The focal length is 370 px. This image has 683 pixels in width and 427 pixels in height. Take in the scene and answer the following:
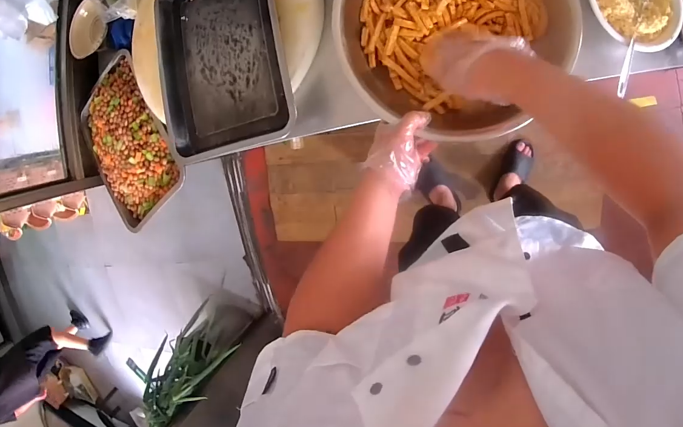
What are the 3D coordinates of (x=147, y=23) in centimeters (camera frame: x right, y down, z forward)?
(-47.5, -40.0, 69.6)

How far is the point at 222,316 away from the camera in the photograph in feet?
5.718

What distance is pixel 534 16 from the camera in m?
0.507

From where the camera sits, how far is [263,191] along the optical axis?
1727 millimetres

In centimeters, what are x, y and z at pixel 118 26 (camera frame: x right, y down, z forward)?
(-59.1, -41.9, 72.6)

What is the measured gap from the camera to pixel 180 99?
702mm

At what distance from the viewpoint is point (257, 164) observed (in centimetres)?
169.4

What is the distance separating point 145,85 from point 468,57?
701 millimetres

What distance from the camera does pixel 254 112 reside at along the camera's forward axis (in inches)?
26.35

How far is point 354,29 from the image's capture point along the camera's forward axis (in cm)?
57.9

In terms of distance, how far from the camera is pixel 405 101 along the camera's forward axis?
2.092 feet

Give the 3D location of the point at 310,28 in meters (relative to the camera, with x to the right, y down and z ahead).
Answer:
(-0.069, -0.331, 0.620)

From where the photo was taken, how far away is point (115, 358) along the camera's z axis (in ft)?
7.967
